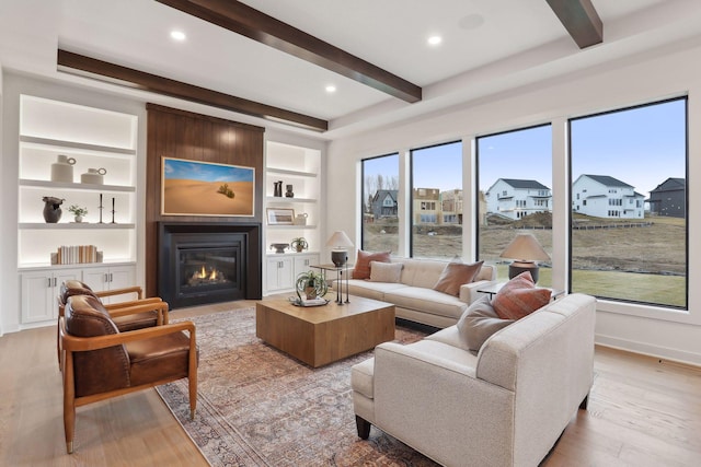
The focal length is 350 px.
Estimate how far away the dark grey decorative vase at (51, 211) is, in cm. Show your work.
Edges: (53, 196), (53, 223)
Real size ≈ 34.6 cm
Size in the image = 223 − 196 = 27 px
Depth = focal length × real size / size in the image = 350 × 34.6 / 27 = 448.5 cm
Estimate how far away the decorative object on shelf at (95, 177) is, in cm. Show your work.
Edges: (80, 175), (104, 176)
Real size ≈ 32.6 cm
Size in the image = √((104 − 80)² + (176 − 175)²) = 24 px
Depth = focal length × real size / size in the image = 350 × 32.6 / 24 = 475.4 cm
